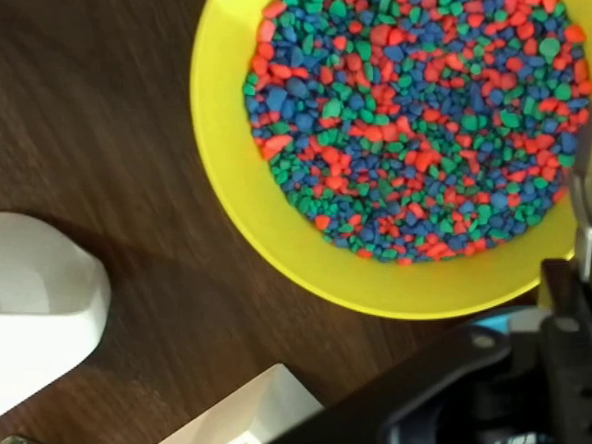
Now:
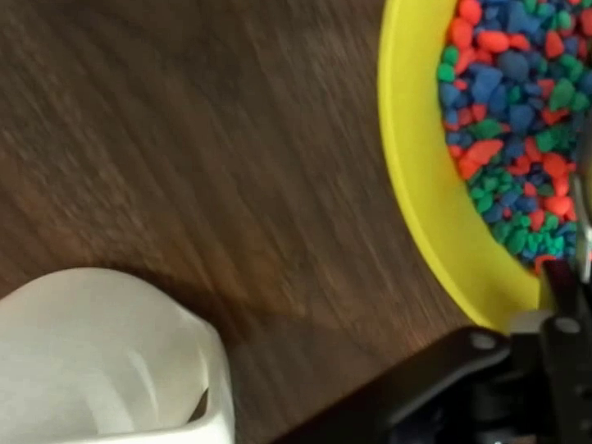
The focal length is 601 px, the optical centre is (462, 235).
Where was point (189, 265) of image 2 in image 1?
[85, 215]
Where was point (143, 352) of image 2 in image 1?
[40, 270]
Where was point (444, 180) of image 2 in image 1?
[250, 159]
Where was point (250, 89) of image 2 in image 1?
[132, 89]
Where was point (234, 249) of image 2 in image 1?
[119, 204]
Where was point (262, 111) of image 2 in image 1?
[141, 105]
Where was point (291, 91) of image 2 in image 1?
[162, 93]
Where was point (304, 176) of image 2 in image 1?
[172, 154]
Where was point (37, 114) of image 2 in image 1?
out of view
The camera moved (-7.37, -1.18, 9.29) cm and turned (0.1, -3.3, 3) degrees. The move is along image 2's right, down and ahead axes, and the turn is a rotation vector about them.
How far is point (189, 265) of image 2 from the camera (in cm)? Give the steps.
Match in image 1: (85, 215)
Lens distortion: small
Without the rotation = (85, 215) rotated by (-0.1, 3.3, -3) degrees = (131, 235)
Disparity in x = 131 - 189 = -58 px
Pixels from centre = 131 - 462 = -331 px
Depth = (focal length * move right - pixels from centre * move ahead) / disparity = (601 * (-7.37) - (-331) * 9.29) / (-58) = (-4429.37 - (-3074.99)) / (-58) = -1354.38 / (-58) = 23.4 cm
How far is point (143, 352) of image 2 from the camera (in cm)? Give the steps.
Match in image 1: (40, 270)
Lens distortion: small
Without the rotation = (40, 270) rotated by (-0.1, 3.3, -3) degrees = (92, 290)
Disparity in y = 290 - 352 = -62 px
Pixels from centre = 290 - 235 = 55 px
Depth = (focal length * move down - pixels from centre * move ahead) / disparity = (601 * (-1.18) - 55 * 9.29) / (-62) = (-709.18 - 510.95) / (-62) = -1220.13 / (-62) = 19.7 cm
